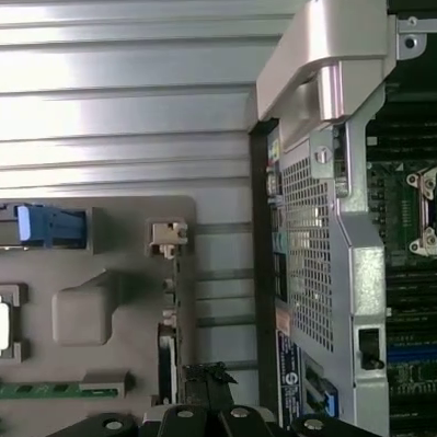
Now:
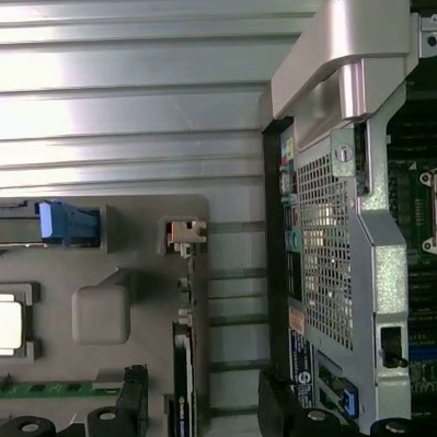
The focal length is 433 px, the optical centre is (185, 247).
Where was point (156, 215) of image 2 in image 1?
[142, 216]
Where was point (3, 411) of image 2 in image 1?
out of view
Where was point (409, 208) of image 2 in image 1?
[396, 209]
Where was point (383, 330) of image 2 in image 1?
[361, 331]
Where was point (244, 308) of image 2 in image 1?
[233, 309]
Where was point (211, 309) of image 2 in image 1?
[199, 310]
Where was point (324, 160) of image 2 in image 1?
[307, 161]
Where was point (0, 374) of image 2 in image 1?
out of view
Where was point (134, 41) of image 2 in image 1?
[121, 42]
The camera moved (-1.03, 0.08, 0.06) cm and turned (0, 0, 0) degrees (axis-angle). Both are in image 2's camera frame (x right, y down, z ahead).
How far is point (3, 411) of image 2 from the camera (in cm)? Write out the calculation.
Match in image 1: out of view, so can't triangulate
Estimated depth ≈ 36.0 cm
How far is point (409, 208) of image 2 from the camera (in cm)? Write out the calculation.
Match in image 1: (396, 209)
Lens distortion: small
Corrected for the turn = (396, 209) rotated by (0, 0, 0) degrees = (396, 209)
Parallax in x = 396 - 409 = -13 px
Pixels from centre = 396 - 185 = 211 px
Depth = (focal length × move right - pixels from centre × move ahead) / parallax = (433 × (-1.03) - 211 × 0.06) / (-13) = (-445.99 - 12.66) / (-13) = -458.65 / (-13) = 35.3 cm
